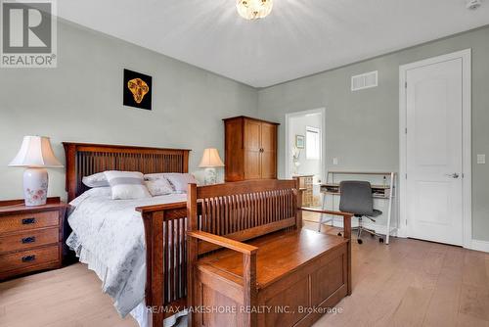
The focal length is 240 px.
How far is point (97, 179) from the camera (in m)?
2.90
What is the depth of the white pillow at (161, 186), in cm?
317.2
